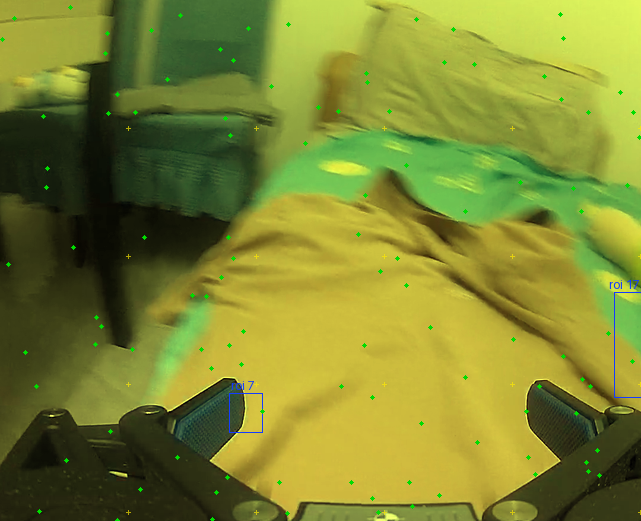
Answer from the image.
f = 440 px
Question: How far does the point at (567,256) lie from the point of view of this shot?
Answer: 16.9 inches

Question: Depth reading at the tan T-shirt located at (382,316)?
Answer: 13.7 inches

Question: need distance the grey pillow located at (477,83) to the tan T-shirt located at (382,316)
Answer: 33.1 inches

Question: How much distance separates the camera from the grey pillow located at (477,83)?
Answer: 37.9 inches

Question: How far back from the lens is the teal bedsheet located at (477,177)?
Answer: 29.8 inches

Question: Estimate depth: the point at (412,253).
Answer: 17.5 inches

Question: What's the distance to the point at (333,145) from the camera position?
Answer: 31.9 inches

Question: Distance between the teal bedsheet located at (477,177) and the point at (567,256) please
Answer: 14.1 inches

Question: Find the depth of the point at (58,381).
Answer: 29.6 inches

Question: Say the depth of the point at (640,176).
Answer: 45.7 inches

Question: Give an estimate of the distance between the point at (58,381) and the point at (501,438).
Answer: 32.6 inches

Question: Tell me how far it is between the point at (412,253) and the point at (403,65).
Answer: 28.1 inches

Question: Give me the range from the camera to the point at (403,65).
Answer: 38.5 inches

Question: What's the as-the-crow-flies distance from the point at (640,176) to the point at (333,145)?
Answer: 42.5 inches

